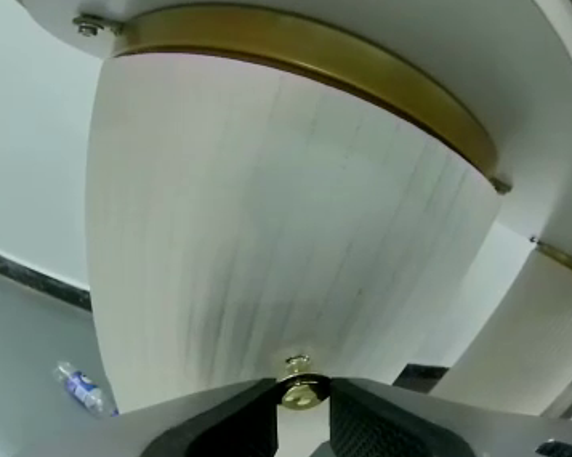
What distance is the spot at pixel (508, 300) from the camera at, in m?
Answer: 0.445
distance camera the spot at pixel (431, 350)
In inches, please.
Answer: 32.2
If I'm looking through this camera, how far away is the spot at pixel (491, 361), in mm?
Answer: 418
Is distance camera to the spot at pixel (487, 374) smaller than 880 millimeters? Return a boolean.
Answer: true
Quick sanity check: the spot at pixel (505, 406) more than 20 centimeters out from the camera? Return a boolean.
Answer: true
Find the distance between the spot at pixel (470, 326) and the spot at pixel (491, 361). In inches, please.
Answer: 16.4
